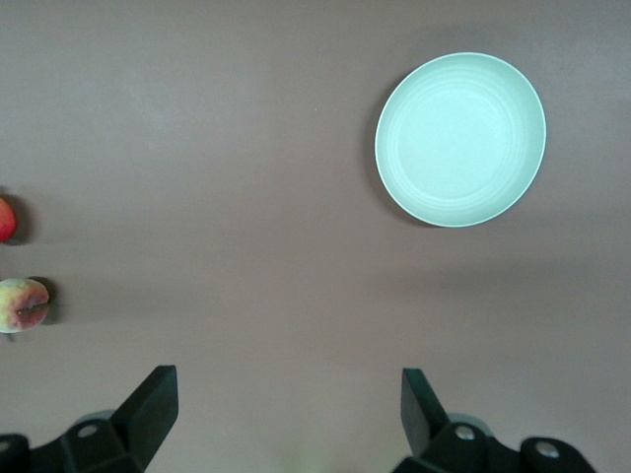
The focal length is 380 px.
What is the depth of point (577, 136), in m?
0.51
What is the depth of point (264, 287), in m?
0.58
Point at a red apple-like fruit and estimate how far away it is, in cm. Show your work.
Position in the image: (25, 298)
Edge pixels: (24, 279), (24, 329)
Size in the image = 329 - 279 = 50 px
Physical size: about 7.3 cm
Distance from the camera = focal length * physical size / size in the image = 380 * 7.3 / 50 = 55.5 cm
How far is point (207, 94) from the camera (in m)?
0.52
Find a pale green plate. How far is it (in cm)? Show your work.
Position in the image: (460, 138)
Edge pixels: (460, 53), (460, 226)
Size in the image = 226 - 53 = 173 px
Physical size: about 22.2 cm
Distance from the camera = focal length * physical size / size in the image = 380 * 22.2 / 173 = 48.8 cm
